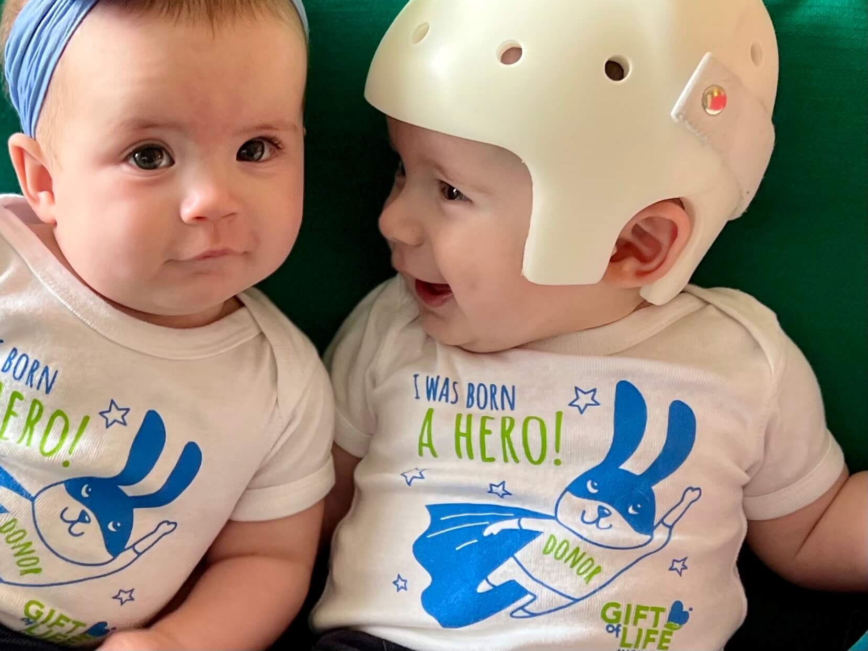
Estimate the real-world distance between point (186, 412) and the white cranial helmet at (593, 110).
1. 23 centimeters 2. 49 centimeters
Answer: 1
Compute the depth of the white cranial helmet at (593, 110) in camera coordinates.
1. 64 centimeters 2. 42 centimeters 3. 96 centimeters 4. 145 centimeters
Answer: 1
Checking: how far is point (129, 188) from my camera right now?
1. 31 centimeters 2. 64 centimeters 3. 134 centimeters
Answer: 2
